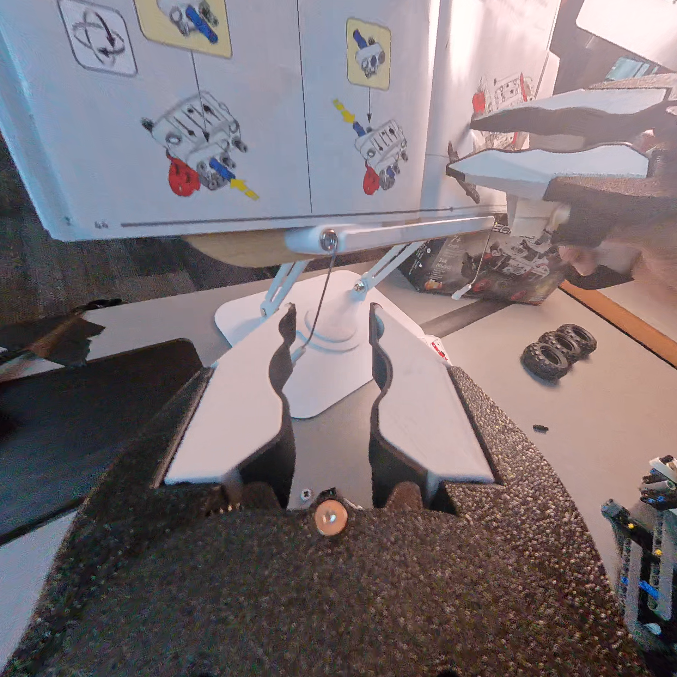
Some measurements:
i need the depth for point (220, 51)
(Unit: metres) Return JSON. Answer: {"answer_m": 0.101}
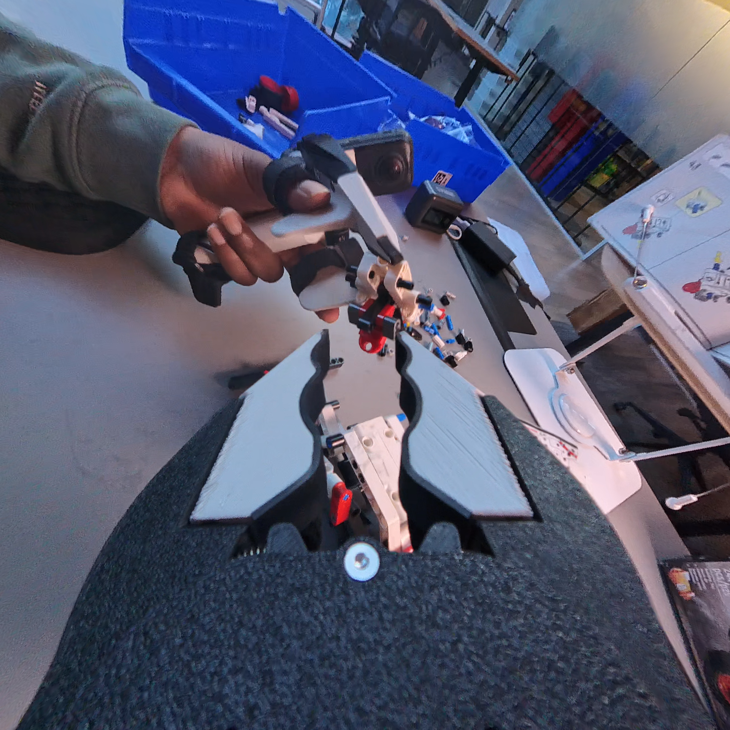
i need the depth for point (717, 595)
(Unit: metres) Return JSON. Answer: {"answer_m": 0.310}
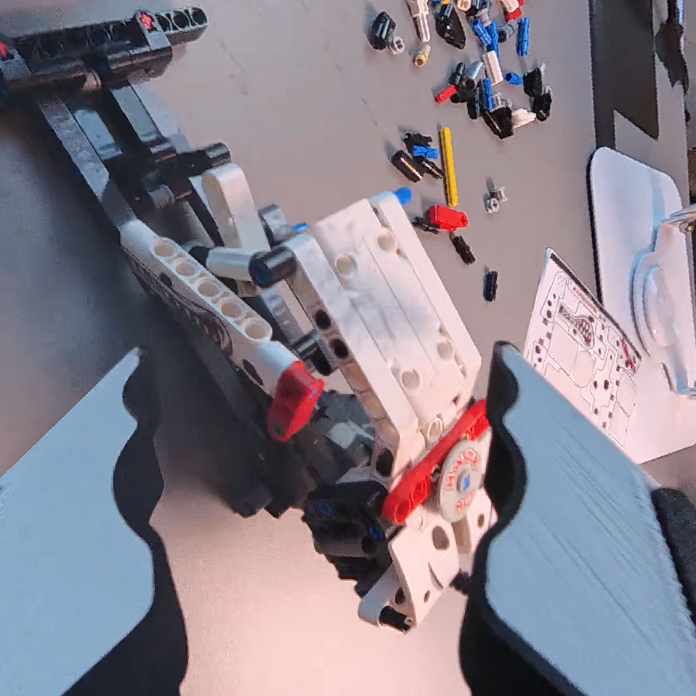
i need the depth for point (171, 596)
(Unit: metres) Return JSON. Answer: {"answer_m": 0.071}
